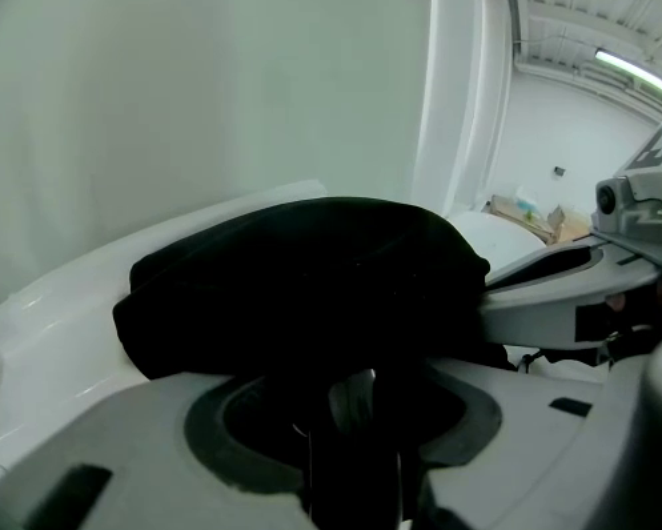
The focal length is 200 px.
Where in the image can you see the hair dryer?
(344,424)

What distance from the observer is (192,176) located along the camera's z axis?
0.274 m

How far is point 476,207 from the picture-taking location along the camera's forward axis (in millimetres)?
1753

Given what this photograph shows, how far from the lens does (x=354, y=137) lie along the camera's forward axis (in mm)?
505

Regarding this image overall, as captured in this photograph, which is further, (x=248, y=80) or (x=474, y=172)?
(x=474, y=172)

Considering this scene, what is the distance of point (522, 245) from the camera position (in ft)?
2.679

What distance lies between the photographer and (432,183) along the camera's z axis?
0.879m

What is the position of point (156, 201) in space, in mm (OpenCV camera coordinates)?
(-270, -92, 248)

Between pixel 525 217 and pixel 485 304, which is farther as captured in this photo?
pixel 525 217

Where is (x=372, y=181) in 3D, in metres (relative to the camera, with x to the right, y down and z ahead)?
(0.145, -0.294, 0.666)

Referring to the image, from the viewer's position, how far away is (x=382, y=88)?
19.03 inches

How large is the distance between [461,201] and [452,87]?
1.313 m

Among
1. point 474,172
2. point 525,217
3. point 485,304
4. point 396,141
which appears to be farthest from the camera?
point 474,172

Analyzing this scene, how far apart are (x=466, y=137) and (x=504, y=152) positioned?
284.4 cm

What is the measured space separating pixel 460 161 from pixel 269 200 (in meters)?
1.026

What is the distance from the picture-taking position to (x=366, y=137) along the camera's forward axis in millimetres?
540

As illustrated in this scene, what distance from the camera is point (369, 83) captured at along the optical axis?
439mm

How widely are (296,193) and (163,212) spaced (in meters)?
0.219
